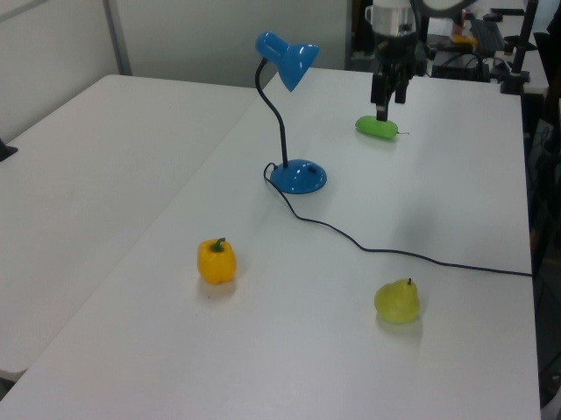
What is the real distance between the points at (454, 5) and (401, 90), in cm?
28.7
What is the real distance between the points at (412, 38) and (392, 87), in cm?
9.4
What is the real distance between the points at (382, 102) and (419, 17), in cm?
16.3
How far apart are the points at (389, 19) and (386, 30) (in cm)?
2.0
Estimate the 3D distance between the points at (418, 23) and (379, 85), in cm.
12.8
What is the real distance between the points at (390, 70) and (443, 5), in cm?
19.4
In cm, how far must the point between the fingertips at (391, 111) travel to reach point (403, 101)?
4.4
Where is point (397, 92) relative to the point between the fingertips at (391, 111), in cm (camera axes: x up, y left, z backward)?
4.4, -1.6, -1.8
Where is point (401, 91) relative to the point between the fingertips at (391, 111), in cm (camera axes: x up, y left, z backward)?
4.4, -2.3, -1.2
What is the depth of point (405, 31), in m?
0.962
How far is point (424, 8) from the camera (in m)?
0.851
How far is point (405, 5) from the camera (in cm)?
93.8
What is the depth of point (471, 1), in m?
0.827
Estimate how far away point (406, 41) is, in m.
0.981
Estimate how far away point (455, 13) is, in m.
0.847
